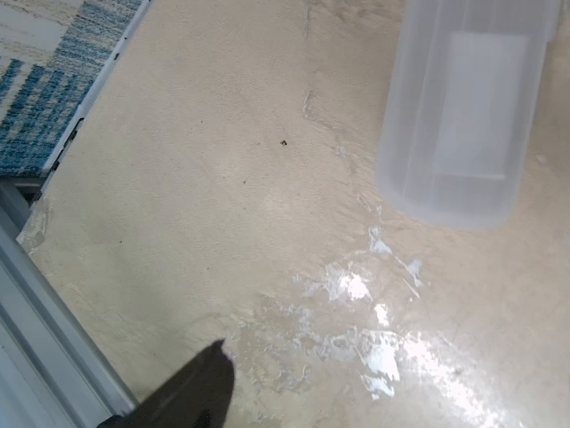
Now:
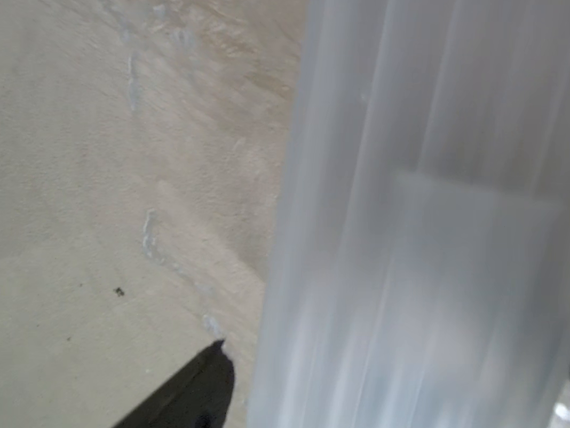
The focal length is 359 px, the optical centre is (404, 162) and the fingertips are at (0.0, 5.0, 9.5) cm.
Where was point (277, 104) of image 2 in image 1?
[387, 22]
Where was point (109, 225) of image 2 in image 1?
[282, 103]
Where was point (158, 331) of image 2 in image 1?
[307, 163]
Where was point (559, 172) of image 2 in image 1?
[521, 21]
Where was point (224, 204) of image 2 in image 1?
[354, 79]
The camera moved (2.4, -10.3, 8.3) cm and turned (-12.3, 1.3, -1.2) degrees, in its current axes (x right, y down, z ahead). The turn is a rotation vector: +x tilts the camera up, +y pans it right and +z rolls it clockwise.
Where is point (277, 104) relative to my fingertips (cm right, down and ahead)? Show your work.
In image 1: (387, 22)
Lens distortion: small, but non-square pixels can throw off triangulation
Depth ≈ 10.5 cm
Right of the camera = (x - centre x) * depth / focal length = (277 - 404) * 10.5 / 359 = -3.7 cm
Down from the camera = (y - centre y) * depth / focal length = (104 - 162) * 10.5 / 359 = -1.7 cm
Offset = (right, down, depth) - fingertips = (-3.7, -1.7, 10.5) - (0.0, 5.0, 9.5) = (-3.7, -6.7, 1.0) cm
Between the fingers? no
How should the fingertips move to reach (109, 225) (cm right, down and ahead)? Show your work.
In image 1: (282, 103)
Lens distortion: small
Without the rotation = (282, 103) rotated by (12.3, -1.3, 1.2) degrees = (267, 16)
Parallax in y = 16 - 225 = -209 px
Pixels from centre = 16 - 162 = -146 px
Depth = (focal length * move down - pixels from centre * move ahead) / parallax = (359 * (-10.3) - (-146) * 8.3) / (-209) = (-3697.7 - (-1211.8)) / (-209) = -2485.9 / (-209) = 11.9 cm
Right of the camera = (x - centre x) * depth / focal length = (109 - 404) * 11.9 / 359 = -9.8 cm
Down from the camera = (y - centre y) * depth / focal length = (225 - 162) * 11.9 / 359 = 2.1 cm
Offset = (right, down, depth) - fingertips = (-9.8, 2.1, 11.9) - (0.0, 5.0, 9.5) = (-9.8, -2.9, 2.4) cm
Between the fingers? no
